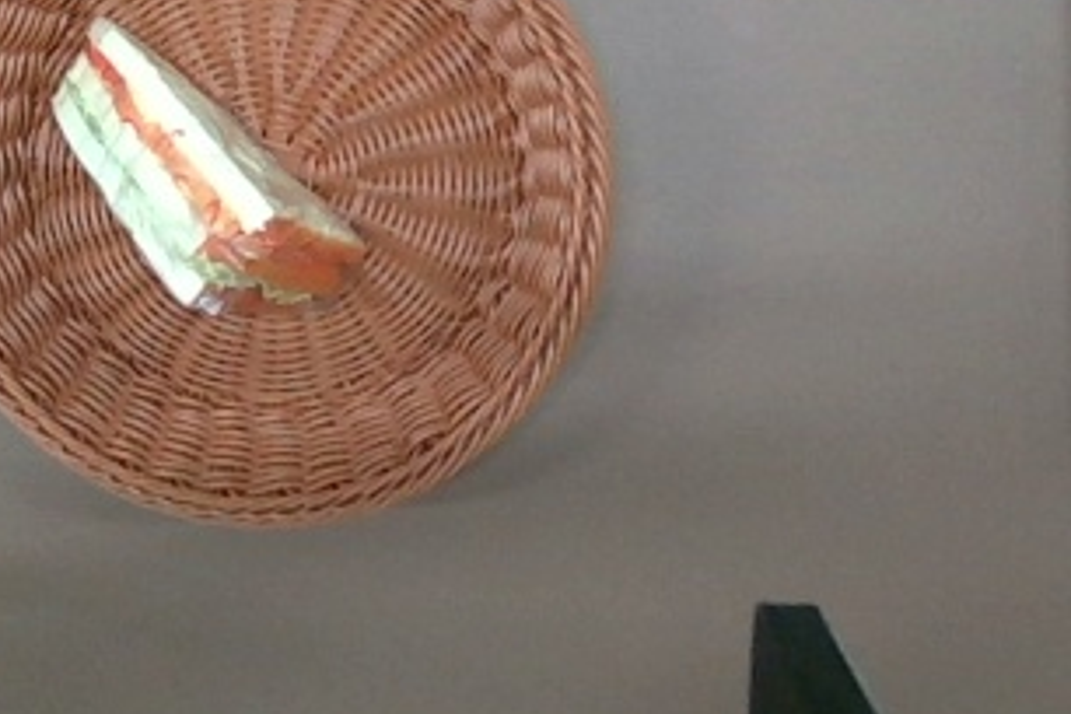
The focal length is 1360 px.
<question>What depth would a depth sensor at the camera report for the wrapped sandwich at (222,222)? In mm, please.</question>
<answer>497mm.</answer>
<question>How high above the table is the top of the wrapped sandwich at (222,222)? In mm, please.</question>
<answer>128mm.</answer>
